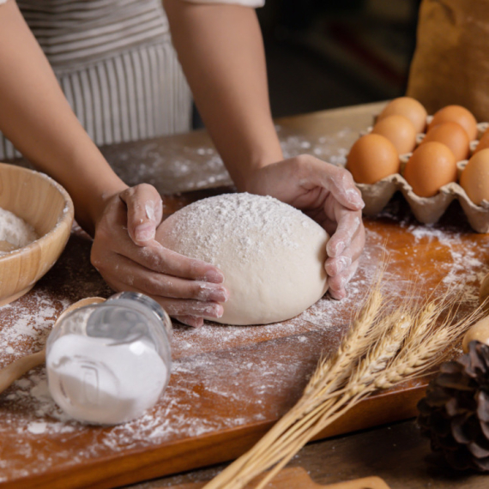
the glass flour shaker at (110, 359) est. width (mm): 87
estimated width of the brown egg at (430, 168) (mm): 46
